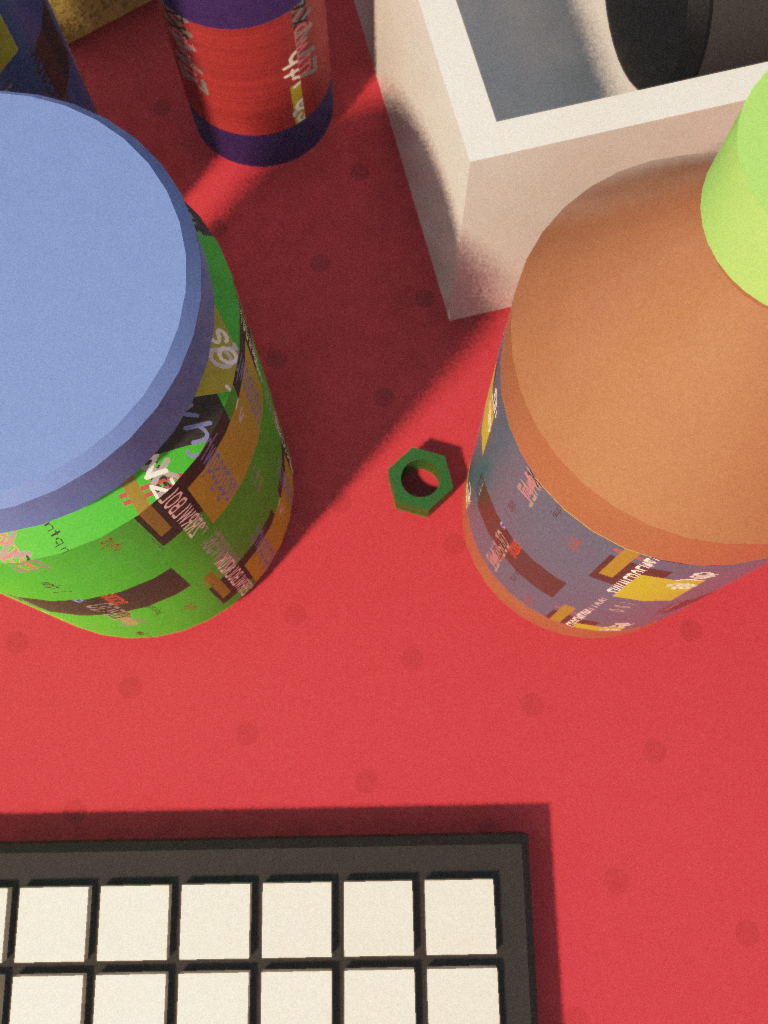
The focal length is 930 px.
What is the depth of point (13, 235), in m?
0.148
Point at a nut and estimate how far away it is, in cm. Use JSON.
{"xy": [424, 463], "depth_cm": 25.6}
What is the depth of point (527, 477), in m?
0.167
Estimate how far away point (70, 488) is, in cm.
14.1
